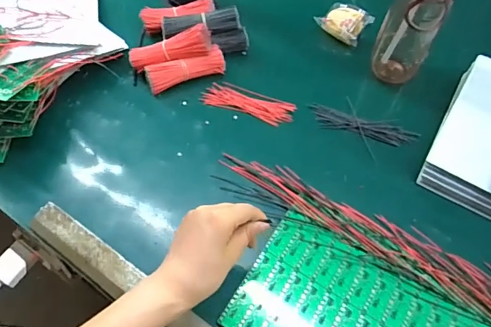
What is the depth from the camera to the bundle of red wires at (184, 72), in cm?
65.2
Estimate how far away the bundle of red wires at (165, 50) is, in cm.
64.5
